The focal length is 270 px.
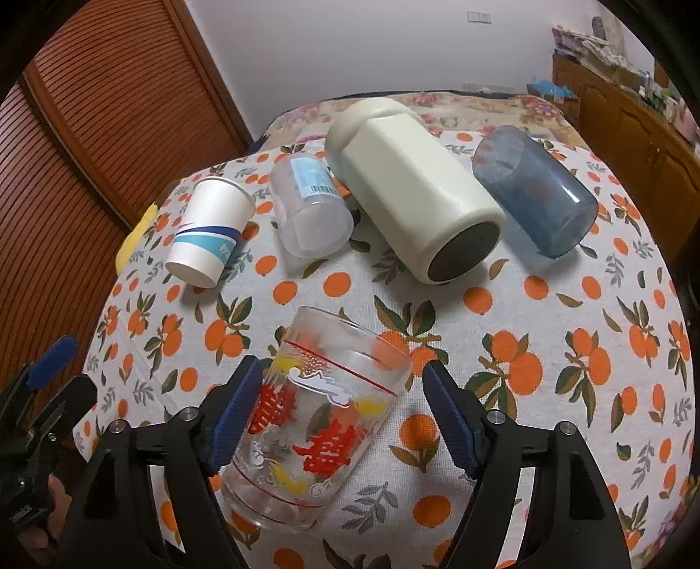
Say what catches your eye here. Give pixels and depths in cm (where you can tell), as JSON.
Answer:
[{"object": "clear plastic cup", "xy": [311, 206]}, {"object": "cream bottle", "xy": [416, 188], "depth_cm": 13.6}, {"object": "printed glass cup", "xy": [320, 420]}, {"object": "paper cup", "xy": [210, 232], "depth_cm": 19.9}, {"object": "blue tinted cup", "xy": [534, 188], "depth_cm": 14.3}]

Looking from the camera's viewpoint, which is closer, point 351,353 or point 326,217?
point 351,353

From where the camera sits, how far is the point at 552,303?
0.482 ft

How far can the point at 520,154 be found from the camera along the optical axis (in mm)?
150

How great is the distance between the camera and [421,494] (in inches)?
4.39

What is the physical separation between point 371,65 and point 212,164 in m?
1.391

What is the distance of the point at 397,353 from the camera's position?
117mm

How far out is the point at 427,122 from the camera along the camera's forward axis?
814 mm

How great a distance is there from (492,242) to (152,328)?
30.5 centimetres

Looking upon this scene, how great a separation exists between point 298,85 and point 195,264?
2.091 m

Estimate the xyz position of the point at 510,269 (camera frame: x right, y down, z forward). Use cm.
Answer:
(12.3, -1.5, 16.9)

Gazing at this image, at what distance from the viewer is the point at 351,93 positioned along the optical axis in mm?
1638

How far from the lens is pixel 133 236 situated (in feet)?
1.544

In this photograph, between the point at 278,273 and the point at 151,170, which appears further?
the point at 151,170

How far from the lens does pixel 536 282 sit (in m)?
0.158

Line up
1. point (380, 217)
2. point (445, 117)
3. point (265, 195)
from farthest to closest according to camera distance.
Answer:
point (445, 117), point (265, 195), point (380, 217)

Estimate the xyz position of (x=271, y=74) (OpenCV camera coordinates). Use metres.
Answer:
(-0.538, -1.637, 1.507)

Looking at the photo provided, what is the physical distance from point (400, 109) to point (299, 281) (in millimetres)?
156
